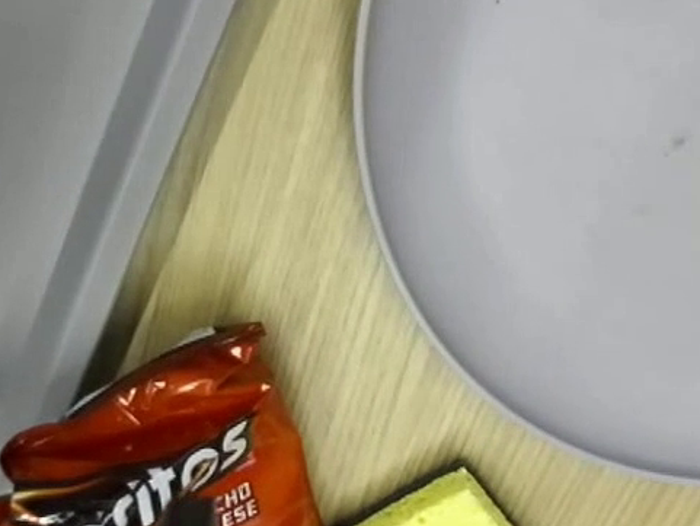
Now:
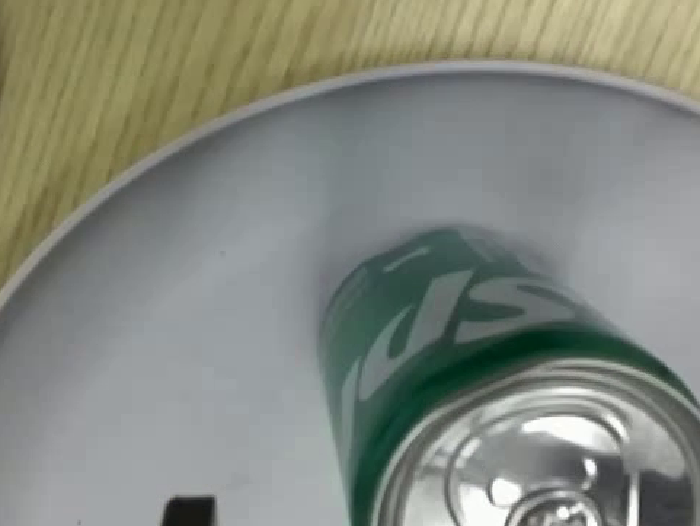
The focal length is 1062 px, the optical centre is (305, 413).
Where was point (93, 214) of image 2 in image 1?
out of view
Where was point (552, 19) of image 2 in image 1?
out of view
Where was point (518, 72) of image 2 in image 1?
out of view
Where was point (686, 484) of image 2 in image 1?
out of view
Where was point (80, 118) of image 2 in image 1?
out of view
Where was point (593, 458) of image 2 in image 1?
out of view
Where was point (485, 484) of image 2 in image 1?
out of view
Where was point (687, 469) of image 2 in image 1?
out of view
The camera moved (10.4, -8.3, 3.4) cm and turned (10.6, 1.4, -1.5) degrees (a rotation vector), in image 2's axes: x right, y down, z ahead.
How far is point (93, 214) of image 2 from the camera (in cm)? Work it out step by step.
Match in image 1: out of view, so can't triangulate
Depth by eye: about 22.8 cm
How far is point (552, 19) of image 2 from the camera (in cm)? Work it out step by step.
Match in image 1: out of view, so can't triangulate
Depth by eye: about 23.0 cm
